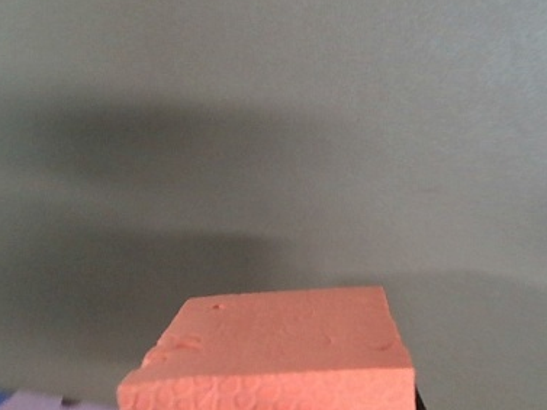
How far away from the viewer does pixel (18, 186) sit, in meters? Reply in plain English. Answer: It's about 0.273 metres away.
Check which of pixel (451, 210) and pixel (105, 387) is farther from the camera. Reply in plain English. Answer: Pixel (105, 387) is the more distant one.
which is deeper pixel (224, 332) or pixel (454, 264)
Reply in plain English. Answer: That's pixel (454, 264).
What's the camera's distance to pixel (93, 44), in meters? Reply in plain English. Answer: Roughly 0.252 metres.
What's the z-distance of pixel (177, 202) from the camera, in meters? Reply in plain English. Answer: Looks like 0.259 metres.
